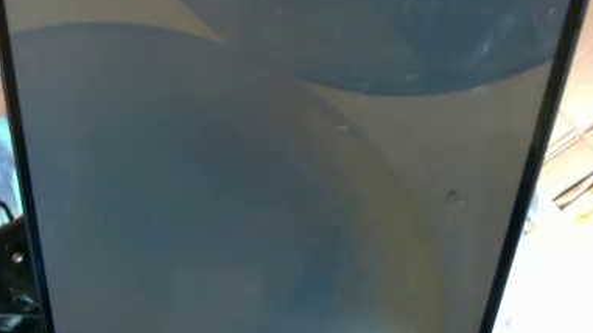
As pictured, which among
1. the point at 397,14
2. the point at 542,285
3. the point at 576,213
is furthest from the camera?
the point at 542,285

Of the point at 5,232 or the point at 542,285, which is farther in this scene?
the point at 542,285

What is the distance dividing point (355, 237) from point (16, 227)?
33.7cm

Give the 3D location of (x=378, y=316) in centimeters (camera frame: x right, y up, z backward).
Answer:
(1.3, -2.4, -8.0)

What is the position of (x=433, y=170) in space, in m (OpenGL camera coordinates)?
(0.019, -0.001, -0.071)

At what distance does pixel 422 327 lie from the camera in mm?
80

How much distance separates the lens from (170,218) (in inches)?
2.95

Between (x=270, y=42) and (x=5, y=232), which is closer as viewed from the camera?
(x=270, y=42)

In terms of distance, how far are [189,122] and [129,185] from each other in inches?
0.53

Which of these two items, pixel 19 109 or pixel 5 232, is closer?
pixel 19 109

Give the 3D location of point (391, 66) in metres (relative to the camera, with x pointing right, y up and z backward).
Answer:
(0.012, 0.013, -0.067)

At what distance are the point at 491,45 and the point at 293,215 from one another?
35 millimetres

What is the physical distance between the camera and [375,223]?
0.075 m

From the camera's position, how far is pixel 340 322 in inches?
3.17

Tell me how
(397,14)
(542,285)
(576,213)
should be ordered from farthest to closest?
1. (542,285)
2. (576,213)
3. (397,14)

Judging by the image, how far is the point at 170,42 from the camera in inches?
2.62

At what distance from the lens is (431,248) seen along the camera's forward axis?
0.075m

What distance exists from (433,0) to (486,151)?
2.1 centimetres

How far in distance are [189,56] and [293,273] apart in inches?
1.40

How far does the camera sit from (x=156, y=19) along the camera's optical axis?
0.066 meters

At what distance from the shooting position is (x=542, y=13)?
0.064 metres

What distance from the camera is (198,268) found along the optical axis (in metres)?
0.078

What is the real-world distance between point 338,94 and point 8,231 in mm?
346
